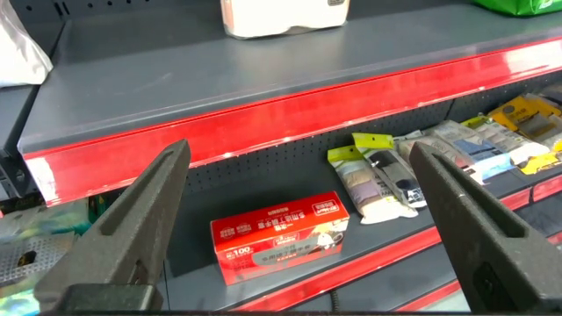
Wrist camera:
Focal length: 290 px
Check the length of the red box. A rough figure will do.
0.24 meters
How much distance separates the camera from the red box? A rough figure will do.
0.49 meters
